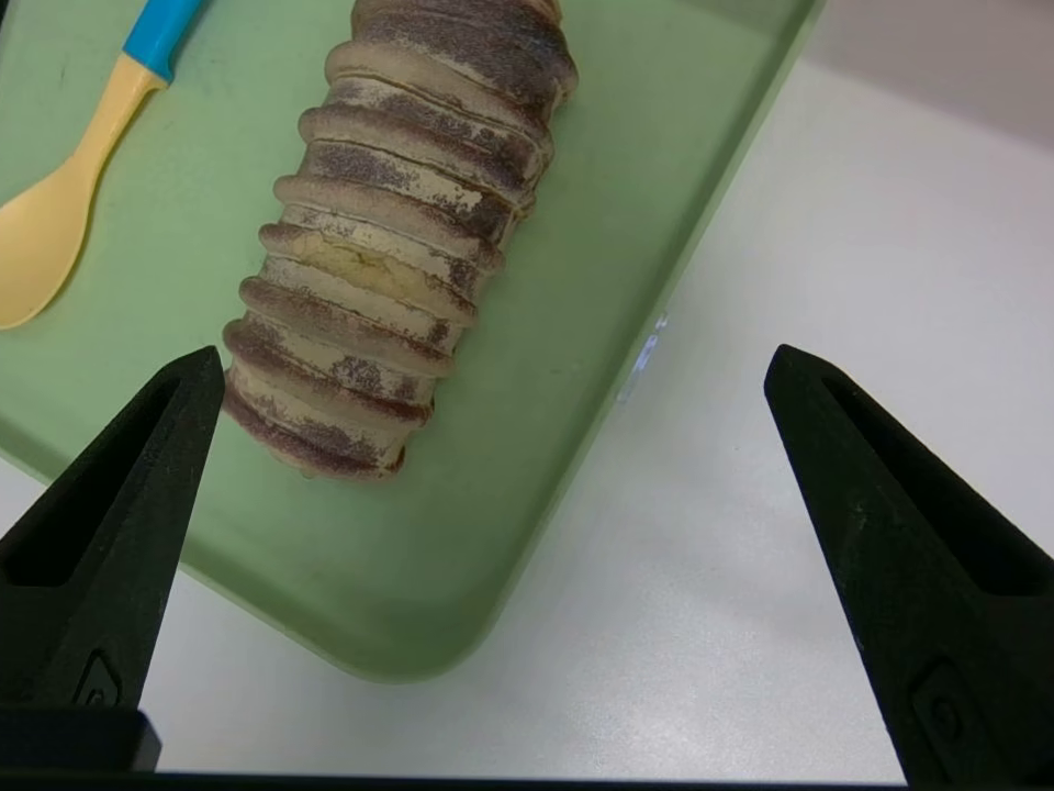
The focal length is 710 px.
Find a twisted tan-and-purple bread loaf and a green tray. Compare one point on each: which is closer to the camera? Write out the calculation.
Twisted tan-and-purple bread loaf: at (451, 73), depth ≈ 18.4 cm
Green tray: at (373, 567), depth ≈ 22.4 cm
Comparison: 18.4 < 22.4
Closer to the camera: twisted tan-and-purple bread loaf
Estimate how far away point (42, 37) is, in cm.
25.1
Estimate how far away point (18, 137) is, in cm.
25.1
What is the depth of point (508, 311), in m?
0.22
